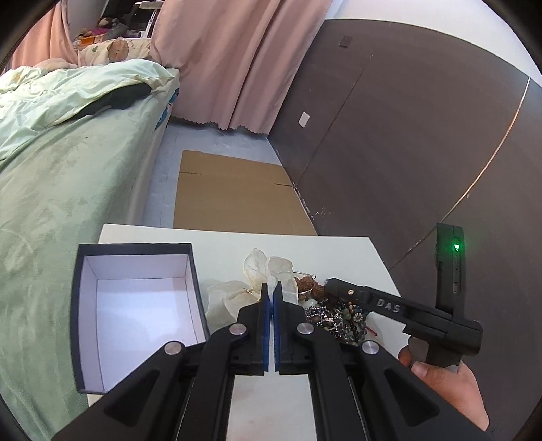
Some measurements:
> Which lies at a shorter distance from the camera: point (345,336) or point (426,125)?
point (345,336)
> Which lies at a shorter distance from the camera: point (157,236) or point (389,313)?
point (389,313)
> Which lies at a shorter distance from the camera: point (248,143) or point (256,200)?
point (256,200)
